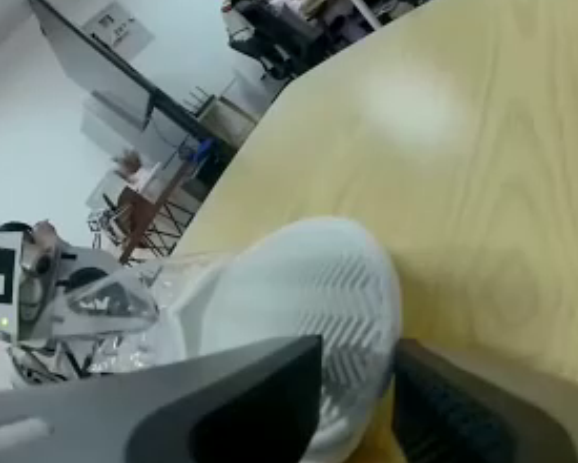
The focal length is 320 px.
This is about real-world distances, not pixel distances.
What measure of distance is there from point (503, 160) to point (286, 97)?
0.519 m

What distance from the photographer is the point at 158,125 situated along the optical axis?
8.236ft

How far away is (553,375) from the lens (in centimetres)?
8.0

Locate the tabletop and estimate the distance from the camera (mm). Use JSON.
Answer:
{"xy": [537, 131], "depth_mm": 129}

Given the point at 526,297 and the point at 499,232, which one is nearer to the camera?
the point at 526,297

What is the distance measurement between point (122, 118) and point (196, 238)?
7.720 feet

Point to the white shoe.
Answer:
[295,314]

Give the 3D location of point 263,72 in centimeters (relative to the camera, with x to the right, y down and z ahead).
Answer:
(-36.2, -189.0, 357.5)

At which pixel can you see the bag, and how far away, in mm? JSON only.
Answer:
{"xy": [133, 344], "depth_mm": 302}

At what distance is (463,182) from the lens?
0.156 meters

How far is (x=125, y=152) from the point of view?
84.47 inches

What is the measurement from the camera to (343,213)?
0.233 meters

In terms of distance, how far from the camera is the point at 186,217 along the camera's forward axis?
2.890 metres

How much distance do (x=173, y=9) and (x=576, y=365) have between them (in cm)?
400.9

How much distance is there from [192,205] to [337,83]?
2.658 meters

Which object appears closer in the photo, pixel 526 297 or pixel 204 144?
pixel 526 297

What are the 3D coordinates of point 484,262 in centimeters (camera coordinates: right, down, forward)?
(8.6, 1.6, 12.4)

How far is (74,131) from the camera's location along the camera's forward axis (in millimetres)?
2750

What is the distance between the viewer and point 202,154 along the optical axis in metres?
1.721

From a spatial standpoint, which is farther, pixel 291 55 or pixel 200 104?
pixel 200 104
